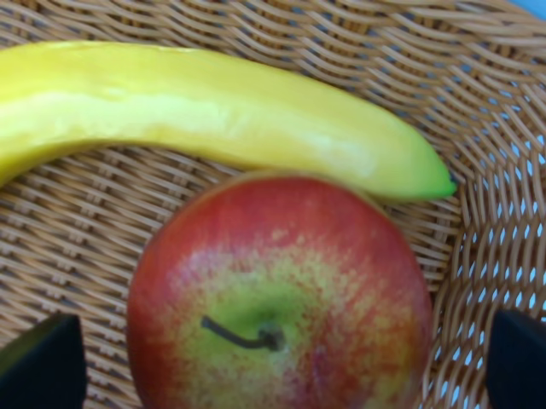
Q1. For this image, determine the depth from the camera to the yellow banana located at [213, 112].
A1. 0.154 meters

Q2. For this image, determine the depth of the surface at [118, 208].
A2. 0.185 meters

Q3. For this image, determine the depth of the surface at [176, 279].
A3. 0.116 meters

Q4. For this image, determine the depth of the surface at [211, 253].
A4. 0.115 meters

